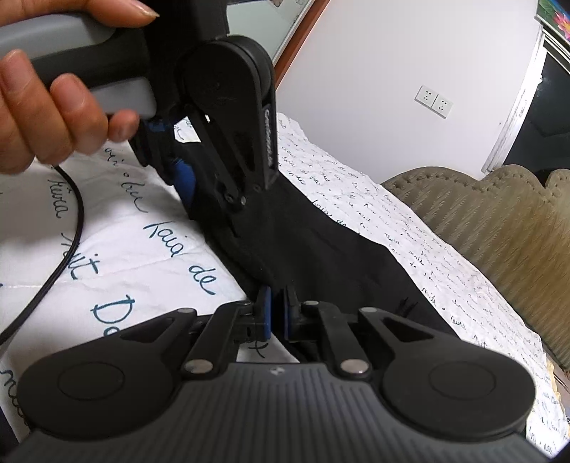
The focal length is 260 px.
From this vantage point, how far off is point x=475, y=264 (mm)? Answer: 984
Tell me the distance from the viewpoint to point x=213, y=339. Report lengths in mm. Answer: 68
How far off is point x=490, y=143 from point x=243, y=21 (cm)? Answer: 124.2
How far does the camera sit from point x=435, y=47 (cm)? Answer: 89.7
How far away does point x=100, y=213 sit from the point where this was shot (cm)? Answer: 16.2
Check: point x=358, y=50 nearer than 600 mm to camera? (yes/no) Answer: No
